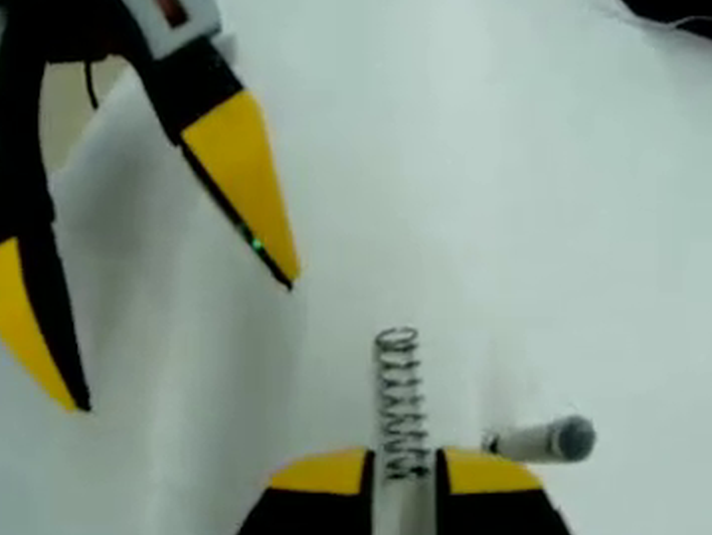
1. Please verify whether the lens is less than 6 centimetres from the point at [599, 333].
No.
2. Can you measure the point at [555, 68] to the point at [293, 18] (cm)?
18.3 centimetres.
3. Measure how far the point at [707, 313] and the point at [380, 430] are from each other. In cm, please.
16.3 centimetres.
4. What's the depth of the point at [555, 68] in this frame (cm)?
22.8 centimetres.
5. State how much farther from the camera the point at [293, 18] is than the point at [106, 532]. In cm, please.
13.8 centimetres.
